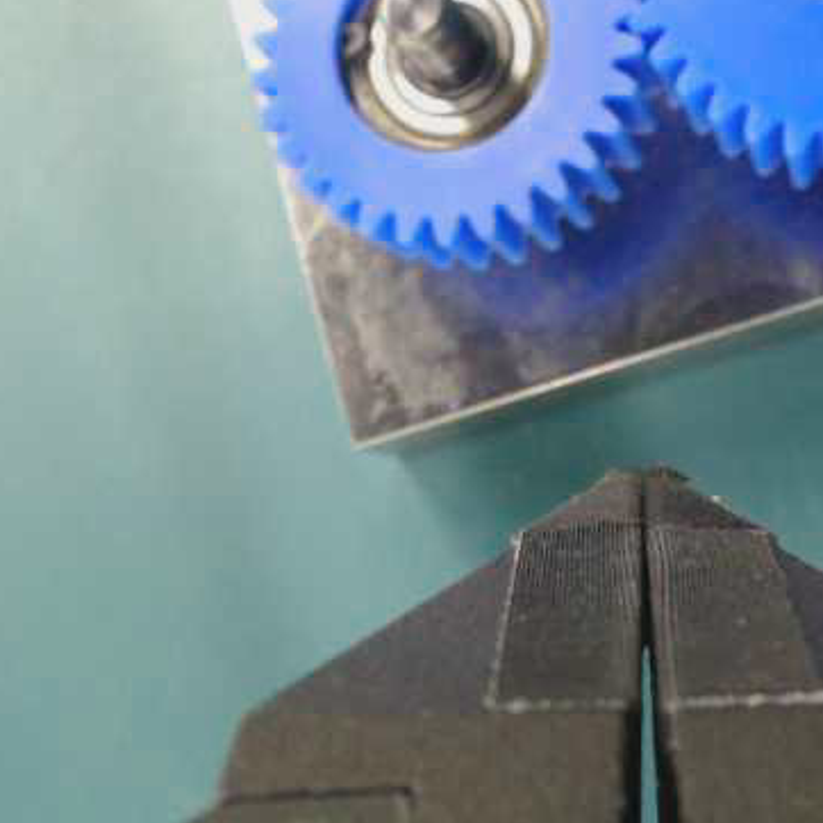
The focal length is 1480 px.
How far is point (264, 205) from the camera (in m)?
0.29
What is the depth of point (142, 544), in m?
0.29
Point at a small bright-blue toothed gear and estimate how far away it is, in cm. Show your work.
Pixel: (471, 203)
Edges: (262, 90), (637, 90)
Size in the image = 637 - 262 = 375 px
Physical size ≈ 6.0 cm
Distance from the camera = focal length × physical size / size in the image = 1480 × 6.0 / 375 = 23.7 cm
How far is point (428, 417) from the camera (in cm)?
26.4
